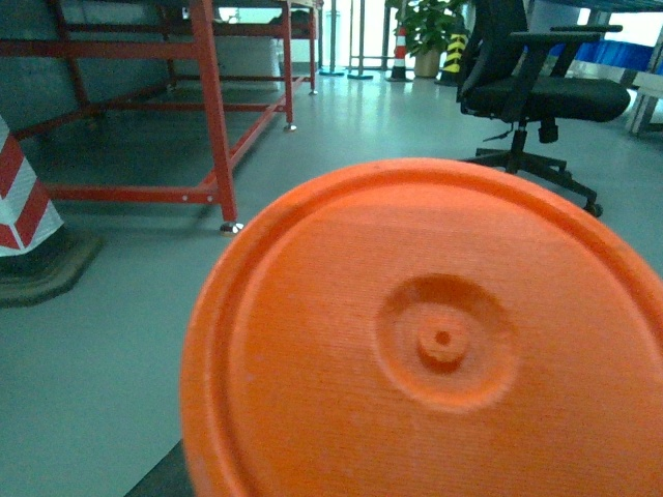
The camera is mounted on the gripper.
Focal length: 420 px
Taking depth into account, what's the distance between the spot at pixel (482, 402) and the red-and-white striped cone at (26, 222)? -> About 1.314 m.
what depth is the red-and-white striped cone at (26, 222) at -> About 1.081 m.
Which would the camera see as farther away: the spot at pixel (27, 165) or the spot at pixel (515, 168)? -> The spot at pixel (515, 168).
